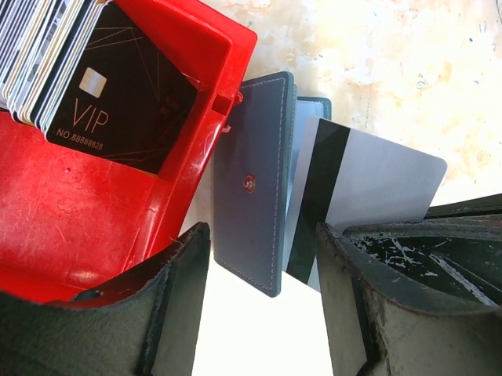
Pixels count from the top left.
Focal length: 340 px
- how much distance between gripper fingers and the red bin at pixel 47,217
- 12.9cm
